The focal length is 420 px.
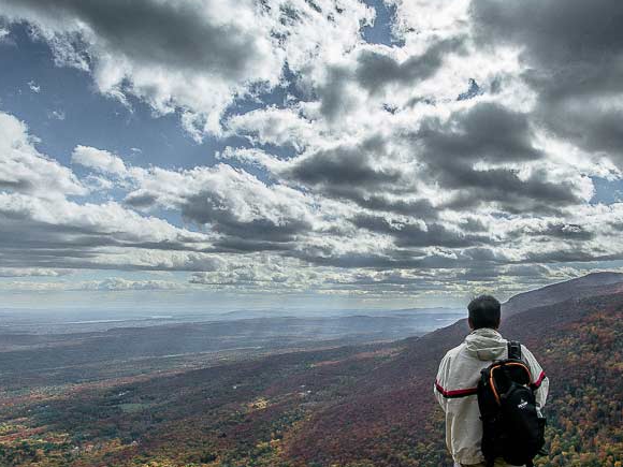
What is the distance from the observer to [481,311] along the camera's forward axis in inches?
204

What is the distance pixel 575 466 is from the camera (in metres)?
61.1

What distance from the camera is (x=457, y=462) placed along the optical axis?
4.99m

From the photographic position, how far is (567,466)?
61157 millimetres

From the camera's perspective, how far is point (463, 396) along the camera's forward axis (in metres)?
4.92

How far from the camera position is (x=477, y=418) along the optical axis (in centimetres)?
475

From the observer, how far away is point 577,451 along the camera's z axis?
65.2 m

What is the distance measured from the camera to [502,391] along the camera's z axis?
454 centimetres
